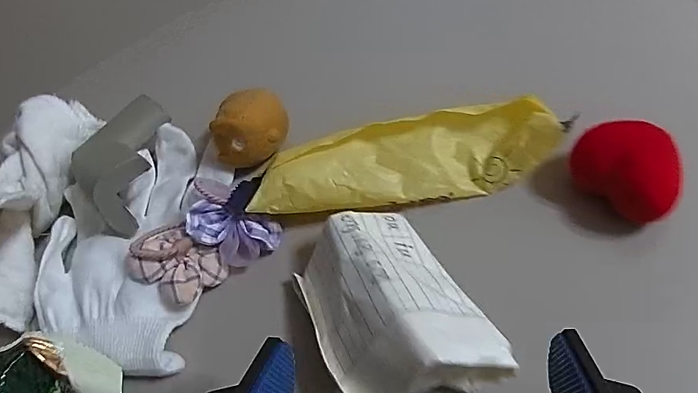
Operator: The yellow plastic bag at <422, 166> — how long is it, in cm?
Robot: My estimate is 12.2 cm.
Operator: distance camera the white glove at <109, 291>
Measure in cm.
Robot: About 16.8 cm.
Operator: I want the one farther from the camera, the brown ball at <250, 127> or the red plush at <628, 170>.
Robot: The brown ball, it's more distant.
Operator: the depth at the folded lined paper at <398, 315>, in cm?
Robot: About 13.4 cm from the camera.
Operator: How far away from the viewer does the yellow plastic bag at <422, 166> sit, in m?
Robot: It's roughly 0.194 m from the lens.
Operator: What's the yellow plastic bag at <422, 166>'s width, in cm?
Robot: Approximately 3.6 cm.
